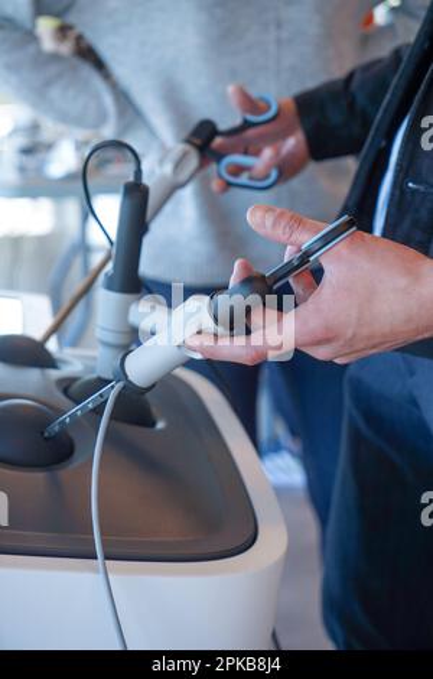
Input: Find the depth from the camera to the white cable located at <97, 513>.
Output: That's 3.9 feet.
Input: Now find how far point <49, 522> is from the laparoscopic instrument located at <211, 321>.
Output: It comes to 0.8 feet.
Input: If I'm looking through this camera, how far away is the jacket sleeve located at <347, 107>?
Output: The jacket sleeve located at <347, 107> sits about 5.6 feet away.
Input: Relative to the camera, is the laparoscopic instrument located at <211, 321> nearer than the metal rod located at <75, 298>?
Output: yes
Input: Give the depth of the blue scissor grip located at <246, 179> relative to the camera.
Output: It's about 5.6 feet away.
